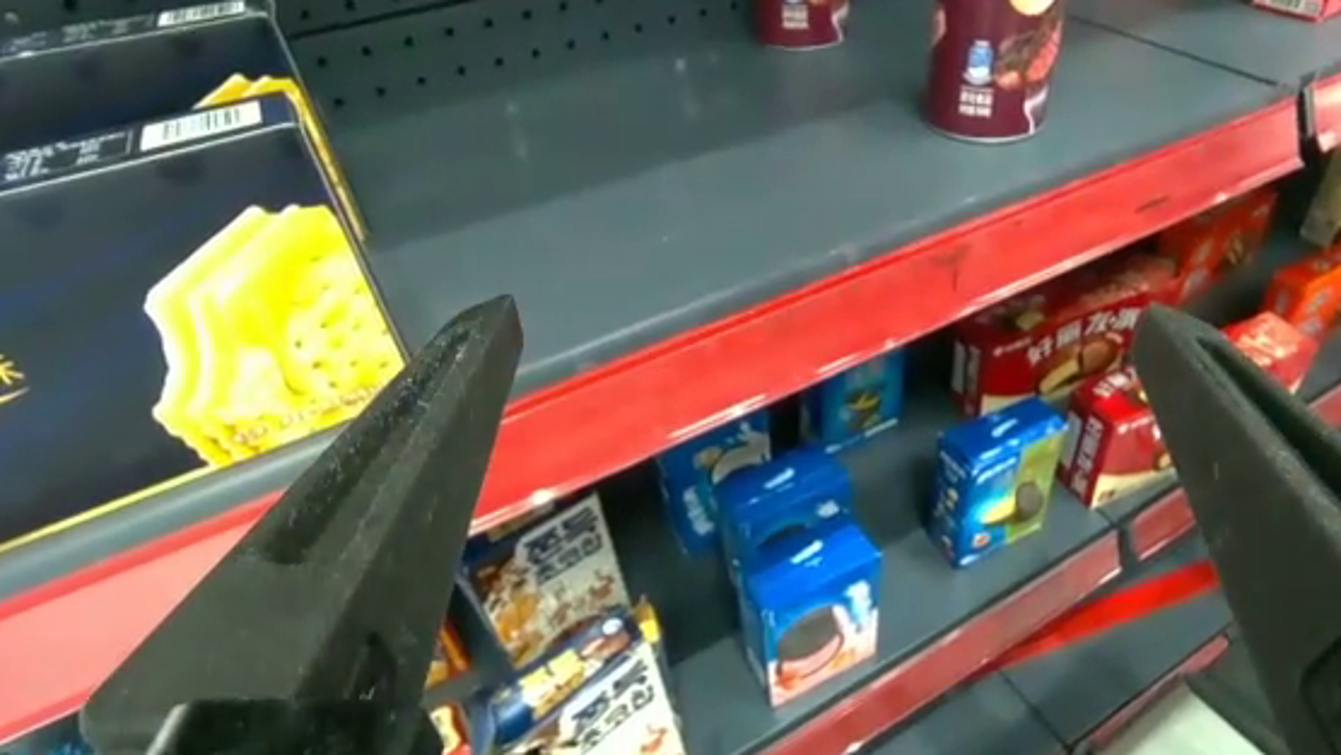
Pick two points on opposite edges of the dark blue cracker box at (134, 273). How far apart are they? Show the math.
Actual span ≈ 10.8 cm
Endpoints: (86, 137), (205, 471)
Apparent span = √((205 − 86)² + (471 − 137)²) = 355 px
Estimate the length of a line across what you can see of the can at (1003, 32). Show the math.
Actual span ≈ 6.2 cm
Endpoints: (934, 27), (1059, 37)
Apparent span = √((1059 − 934)² + (37 − 27)²) = 125 px
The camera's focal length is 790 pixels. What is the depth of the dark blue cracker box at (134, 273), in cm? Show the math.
Distance from the camera = focal length × actual span / apparent span = 790 × 10.8 / 355 = 24.0 cm
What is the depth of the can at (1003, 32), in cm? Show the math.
Distance from the camera = focal length × actual span / apparent span = 790 × 6.2 / 125 = 39.2 cm
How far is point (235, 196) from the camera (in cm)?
22.5
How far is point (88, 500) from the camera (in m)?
0.25
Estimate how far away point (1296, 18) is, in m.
0.53
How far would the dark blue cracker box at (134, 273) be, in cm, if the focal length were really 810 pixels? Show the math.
Distance from the camera = focal length × actual span / apparent span = 810 × 10.8 / 355 = 24.6 cm
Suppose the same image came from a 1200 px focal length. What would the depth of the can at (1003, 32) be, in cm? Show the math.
Distance from the camera = focal length × actual span / apparent span = 1200 × 6.2 / 125 = 59.5 cm
